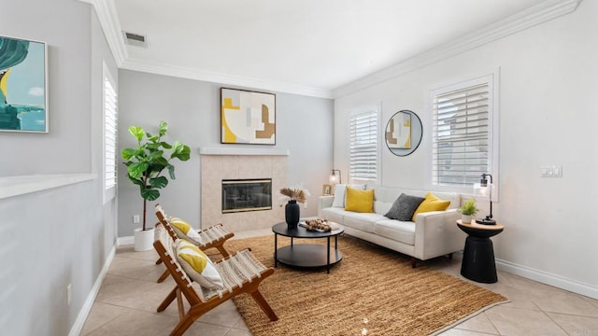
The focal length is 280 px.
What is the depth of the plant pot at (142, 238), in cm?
397.1
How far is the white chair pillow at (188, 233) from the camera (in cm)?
303.1
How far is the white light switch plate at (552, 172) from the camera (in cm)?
284.4
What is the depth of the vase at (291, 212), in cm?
348.2
